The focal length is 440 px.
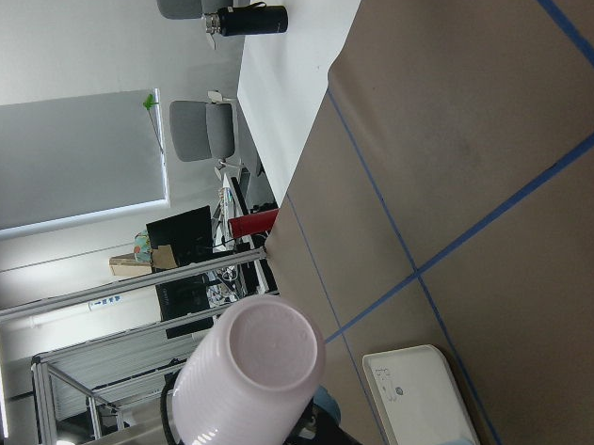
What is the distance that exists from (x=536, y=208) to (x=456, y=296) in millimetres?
202

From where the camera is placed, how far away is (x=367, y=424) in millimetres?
1036

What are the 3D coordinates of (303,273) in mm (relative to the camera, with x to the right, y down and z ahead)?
(19, 143, 1222)

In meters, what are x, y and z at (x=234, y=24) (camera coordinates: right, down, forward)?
(-0.165, -0.527, 1.158)

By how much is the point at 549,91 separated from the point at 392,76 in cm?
26.7

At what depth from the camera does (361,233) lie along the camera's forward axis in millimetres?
855

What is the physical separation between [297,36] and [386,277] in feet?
2.389

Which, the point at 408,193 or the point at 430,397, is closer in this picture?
the point at 408,193

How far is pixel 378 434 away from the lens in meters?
0.982

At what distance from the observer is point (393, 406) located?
2.907 ft

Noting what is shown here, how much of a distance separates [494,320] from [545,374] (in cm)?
8.5

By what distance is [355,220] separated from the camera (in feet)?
2.848

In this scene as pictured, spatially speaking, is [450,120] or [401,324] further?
[401,324]

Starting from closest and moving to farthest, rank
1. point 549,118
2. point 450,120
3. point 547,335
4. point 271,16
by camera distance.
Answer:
point 549,118, point 547,335, point 450,120, point 271,16

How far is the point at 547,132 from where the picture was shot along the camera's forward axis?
0.441 m

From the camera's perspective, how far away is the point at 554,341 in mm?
487

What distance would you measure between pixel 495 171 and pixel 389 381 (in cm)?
53.1

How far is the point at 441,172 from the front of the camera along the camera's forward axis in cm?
60.3

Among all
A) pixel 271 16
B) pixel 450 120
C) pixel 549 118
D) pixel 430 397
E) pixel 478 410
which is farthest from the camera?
pixel 271 16

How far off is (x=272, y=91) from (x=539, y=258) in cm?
111.2

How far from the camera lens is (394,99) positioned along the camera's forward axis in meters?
0.664

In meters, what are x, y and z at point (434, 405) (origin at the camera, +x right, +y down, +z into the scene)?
(0.235, 0.314, 0.744)

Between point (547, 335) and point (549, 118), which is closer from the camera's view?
point (549, 118)
